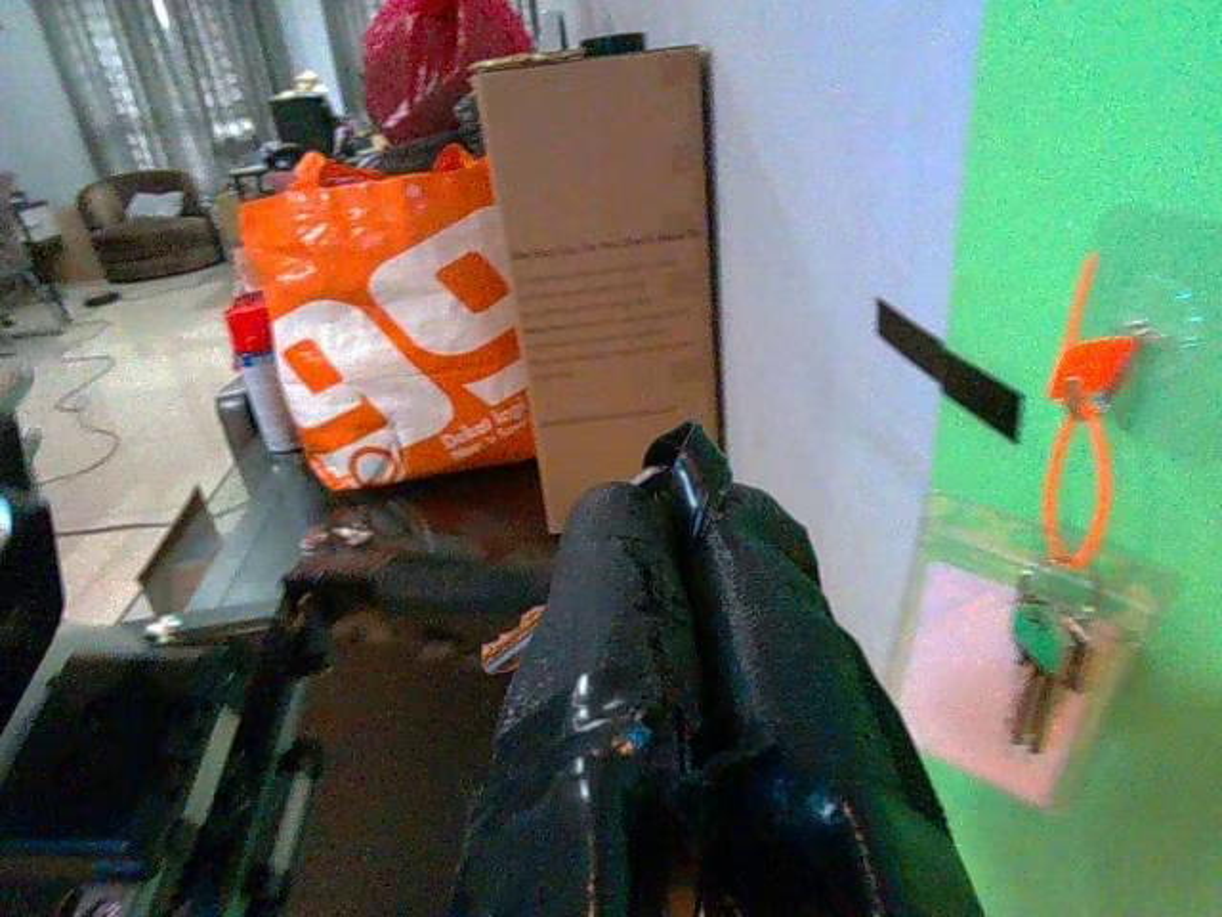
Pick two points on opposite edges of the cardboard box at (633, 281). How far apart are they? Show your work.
Actual size ≈ 15.5 cm
Edges: (517, 301), (710, 269)
Size in the image = sqrt((710 - 517)^2 + (301 - 269)^2) = 196 px
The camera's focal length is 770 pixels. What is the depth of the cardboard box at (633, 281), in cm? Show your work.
Distance from the camera = focal length * actual size / size in the image = 770 * 15.5 / 196 = 60.9 cm
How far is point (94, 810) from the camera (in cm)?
12.2
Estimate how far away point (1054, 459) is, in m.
0.21
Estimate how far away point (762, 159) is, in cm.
46.6
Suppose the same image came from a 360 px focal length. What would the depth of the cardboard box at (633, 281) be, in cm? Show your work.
Distance from the camera = focal length * actual size / size in the image = 360 * 15.5 / 196 = 28.5 cm
